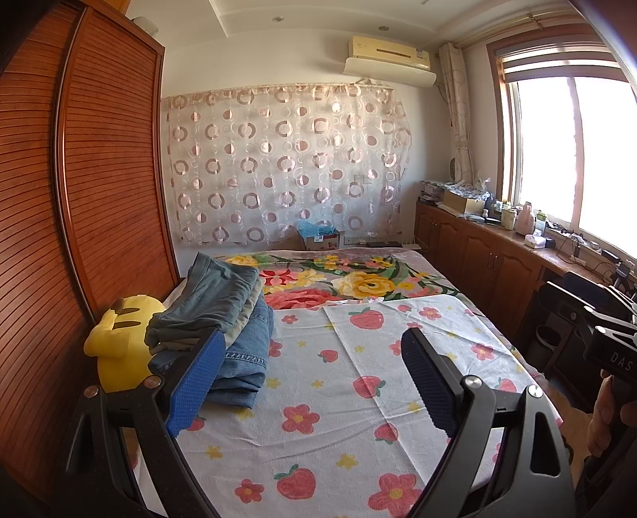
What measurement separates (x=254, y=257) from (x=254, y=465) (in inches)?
51.96

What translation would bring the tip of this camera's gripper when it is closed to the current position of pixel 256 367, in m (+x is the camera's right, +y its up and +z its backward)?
(-0.076, -0.101, -0.182)

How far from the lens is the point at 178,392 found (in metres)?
0.07

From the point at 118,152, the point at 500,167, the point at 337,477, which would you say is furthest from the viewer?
the point at 500,167

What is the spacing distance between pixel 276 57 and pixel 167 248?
6.011ft

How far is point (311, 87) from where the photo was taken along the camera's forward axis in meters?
1.69

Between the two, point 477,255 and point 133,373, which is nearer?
point 133,373

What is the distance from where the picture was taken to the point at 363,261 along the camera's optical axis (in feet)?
4.78

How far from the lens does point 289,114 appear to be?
5.814 feet

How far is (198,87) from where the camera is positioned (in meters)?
1.56

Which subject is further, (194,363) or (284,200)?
(284,200)

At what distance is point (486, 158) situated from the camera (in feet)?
5.06

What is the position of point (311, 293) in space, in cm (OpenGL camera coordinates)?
(-0.4, -11.5, -114.5)

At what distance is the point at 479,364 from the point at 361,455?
0.28 m

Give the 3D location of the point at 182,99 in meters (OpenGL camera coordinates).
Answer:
(-1.138, 1.479, -1.562)

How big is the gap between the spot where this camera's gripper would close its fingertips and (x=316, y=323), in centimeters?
37.6

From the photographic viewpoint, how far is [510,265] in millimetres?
1164

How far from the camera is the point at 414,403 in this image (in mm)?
306

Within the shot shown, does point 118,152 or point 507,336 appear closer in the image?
point 118,152

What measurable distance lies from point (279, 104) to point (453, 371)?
219.4 cm

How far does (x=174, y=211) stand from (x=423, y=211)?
2.29 metres

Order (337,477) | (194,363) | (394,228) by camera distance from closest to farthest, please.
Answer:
1. (194,363)
2. (337,477)
3. (394,228)

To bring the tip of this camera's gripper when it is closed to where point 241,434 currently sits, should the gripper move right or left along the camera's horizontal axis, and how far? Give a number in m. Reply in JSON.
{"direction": "left", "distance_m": 0.094}

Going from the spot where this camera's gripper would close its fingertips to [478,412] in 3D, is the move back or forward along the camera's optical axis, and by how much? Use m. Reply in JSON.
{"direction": "back", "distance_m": 0.078}

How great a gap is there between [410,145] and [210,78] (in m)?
1.91

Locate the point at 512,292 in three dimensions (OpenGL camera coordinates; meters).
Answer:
(1.235, -0.151, -1.146)

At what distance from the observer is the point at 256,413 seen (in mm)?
299
